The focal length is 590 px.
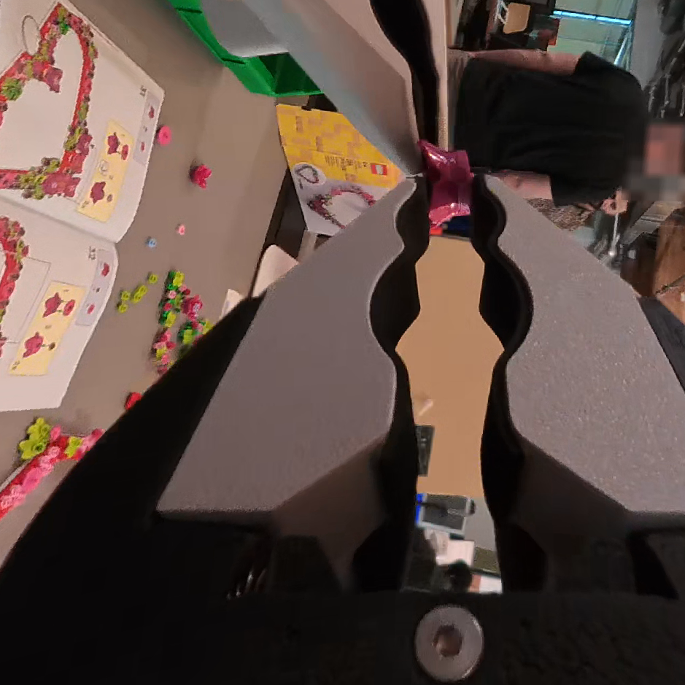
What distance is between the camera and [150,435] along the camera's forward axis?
0.270 ft

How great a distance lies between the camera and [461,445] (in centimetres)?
80.8

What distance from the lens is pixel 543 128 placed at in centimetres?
136.8

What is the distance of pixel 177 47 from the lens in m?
0.482

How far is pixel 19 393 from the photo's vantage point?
17.31 inches

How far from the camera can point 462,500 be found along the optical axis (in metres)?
1.328

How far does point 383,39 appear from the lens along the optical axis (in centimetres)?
12.4

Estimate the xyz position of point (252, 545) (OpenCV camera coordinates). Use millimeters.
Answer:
(-8, 20, 70)

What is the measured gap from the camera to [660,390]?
0.074m

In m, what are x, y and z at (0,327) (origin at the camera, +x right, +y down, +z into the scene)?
(-0.196, -0.017, 0.402)

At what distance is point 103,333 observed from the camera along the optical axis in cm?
50.3
